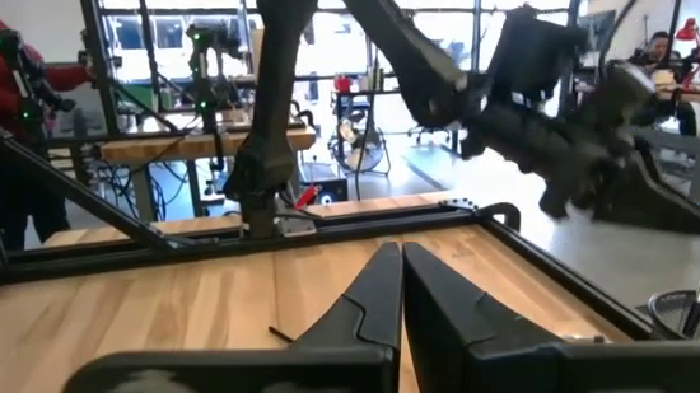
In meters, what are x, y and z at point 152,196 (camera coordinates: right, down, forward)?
(-0.757, 0.000, 1.619)

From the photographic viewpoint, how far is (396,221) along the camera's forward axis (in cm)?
68.6

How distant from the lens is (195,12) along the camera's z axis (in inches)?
157.07

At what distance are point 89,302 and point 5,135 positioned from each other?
9.13 inches

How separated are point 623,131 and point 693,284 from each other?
7.402 ft

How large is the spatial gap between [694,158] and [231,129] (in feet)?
9.80

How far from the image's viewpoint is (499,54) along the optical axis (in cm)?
36.5

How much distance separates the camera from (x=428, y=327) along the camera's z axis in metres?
0.08

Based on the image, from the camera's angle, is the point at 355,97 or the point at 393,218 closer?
the point at 393,218

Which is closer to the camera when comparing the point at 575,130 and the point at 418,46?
the point at 575,130

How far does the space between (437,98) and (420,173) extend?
11.406 feet

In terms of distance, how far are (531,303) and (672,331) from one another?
20.0cm

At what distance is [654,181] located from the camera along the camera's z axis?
0.30 meters

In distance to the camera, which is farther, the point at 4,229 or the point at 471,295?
the point at 4,229

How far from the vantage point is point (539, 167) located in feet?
1.14

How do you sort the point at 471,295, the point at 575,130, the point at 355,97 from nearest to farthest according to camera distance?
the point at 471,295, the point at 575,130, the point at 355,97

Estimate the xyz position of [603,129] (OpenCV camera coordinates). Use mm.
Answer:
(205, -54, 324)

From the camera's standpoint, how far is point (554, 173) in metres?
0.33

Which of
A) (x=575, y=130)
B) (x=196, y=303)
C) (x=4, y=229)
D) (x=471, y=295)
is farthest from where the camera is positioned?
(x=4, y=229)

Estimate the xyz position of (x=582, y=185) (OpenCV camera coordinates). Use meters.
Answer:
(0.183, -0.009, 0.316)

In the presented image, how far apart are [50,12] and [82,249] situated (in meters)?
3.69

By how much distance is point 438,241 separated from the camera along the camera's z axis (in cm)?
65.2

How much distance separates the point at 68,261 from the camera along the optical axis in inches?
23.38
